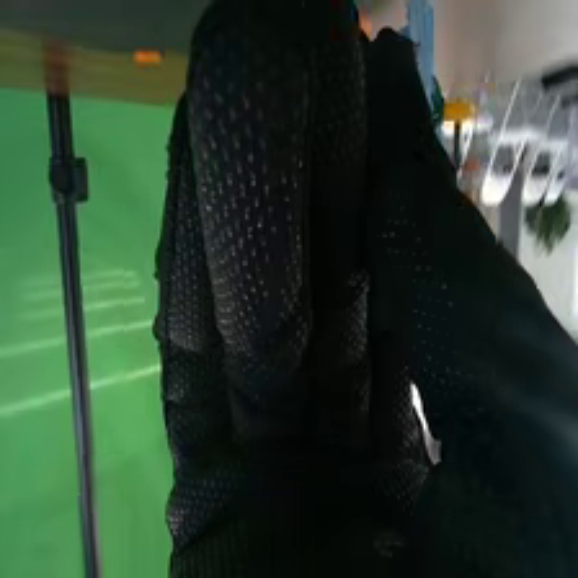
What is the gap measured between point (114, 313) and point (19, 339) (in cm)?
28.5

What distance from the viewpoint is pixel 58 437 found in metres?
1.04

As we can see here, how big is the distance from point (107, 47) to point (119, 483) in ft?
3.63

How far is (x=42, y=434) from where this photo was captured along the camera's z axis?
102.3cm

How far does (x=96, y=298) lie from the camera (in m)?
1.04

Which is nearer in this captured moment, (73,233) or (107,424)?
(73,233)

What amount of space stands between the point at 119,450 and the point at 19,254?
49.7 cm

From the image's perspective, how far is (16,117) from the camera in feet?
3.03

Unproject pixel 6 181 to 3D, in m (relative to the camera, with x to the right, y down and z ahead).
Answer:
(-0.910, -0.189, 0.924)

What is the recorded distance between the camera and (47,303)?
1.01 m

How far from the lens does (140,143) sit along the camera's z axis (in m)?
1.10

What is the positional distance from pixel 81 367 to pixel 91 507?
10.7 centimetres

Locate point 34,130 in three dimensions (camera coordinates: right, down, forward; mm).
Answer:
(-845, -291, 951)

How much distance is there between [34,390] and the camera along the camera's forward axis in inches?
39.63

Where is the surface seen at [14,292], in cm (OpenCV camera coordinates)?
(-92.2, 1.0, 96.1)

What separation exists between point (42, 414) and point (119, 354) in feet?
0.90

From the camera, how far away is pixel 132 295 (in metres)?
1.10

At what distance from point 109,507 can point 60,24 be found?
1137 mm

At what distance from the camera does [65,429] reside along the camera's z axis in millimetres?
1054

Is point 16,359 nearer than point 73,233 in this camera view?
No
